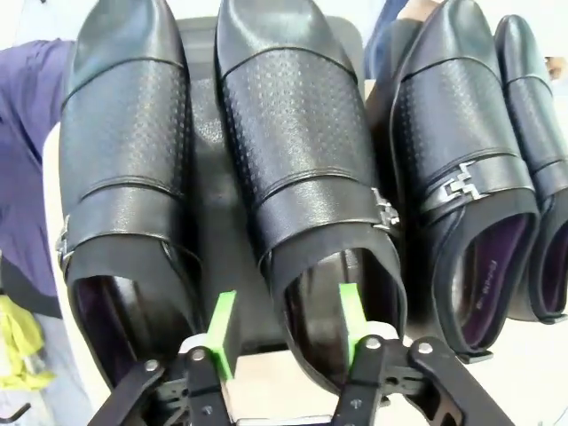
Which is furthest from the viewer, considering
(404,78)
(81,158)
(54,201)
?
(54,201)

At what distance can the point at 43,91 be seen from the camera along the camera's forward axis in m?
0.400

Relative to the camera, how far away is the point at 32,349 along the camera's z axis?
939 mm

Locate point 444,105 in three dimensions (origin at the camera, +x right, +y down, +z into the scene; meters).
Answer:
(0.101, -0.072, 0.181)

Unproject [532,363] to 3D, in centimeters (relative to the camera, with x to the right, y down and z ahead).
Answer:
(39.7, 23.4, 37.2)

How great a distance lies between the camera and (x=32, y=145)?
1.627ft

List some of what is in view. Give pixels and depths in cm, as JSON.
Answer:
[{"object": "shoes", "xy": [293, 151], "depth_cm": 17.7}]

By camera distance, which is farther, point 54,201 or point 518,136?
point 54,201

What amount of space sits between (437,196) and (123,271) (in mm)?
180

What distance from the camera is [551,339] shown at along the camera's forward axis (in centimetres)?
38.0

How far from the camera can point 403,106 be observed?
20.5cm

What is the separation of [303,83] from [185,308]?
143 mm

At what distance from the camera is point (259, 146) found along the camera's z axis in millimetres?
184

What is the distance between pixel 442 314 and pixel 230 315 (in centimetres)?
13.4

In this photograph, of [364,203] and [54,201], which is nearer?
[364,203]

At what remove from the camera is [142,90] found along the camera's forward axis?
0.601 ft

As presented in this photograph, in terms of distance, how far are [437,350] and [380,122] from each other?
0.187 meters

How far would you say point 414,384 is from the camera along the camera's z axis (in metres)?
0.086
